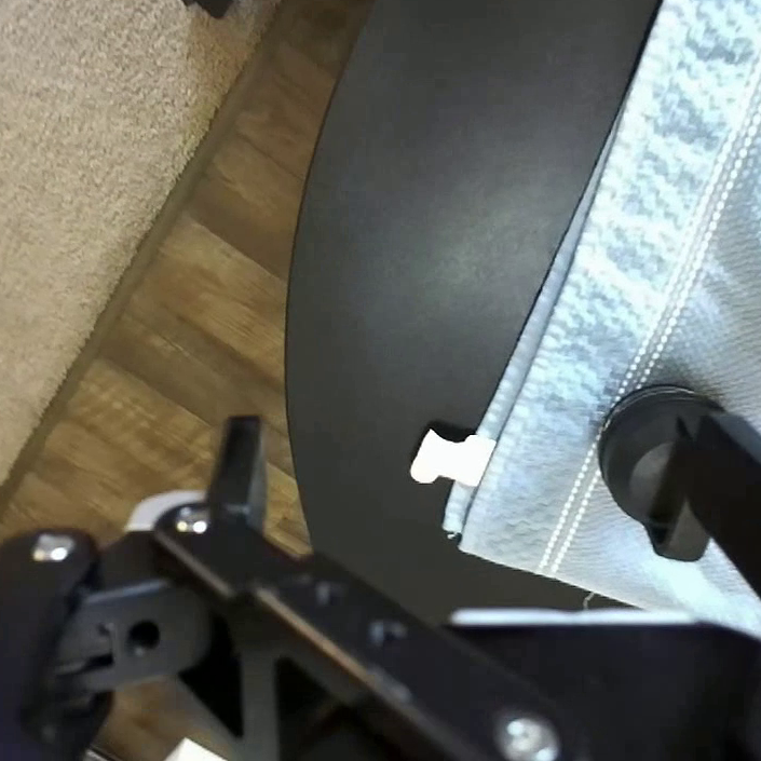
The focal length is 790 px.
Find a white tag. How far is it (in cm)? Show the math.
Position in the image: (452, 459)
Opposite edges: (415, 455), (488, 462)
Size in pixels = sqrt((488 - 415)**2 + (462 - 455)**2) = 73 px
True size ~ 4.5 cm
Depth = focal length * true size / size in pixels = 790 * 4.5 / 73 = 48.7 cm
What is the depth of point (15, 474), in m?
1.47
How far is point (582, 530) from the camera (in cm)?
49.5
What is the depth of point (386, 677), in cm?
7.8
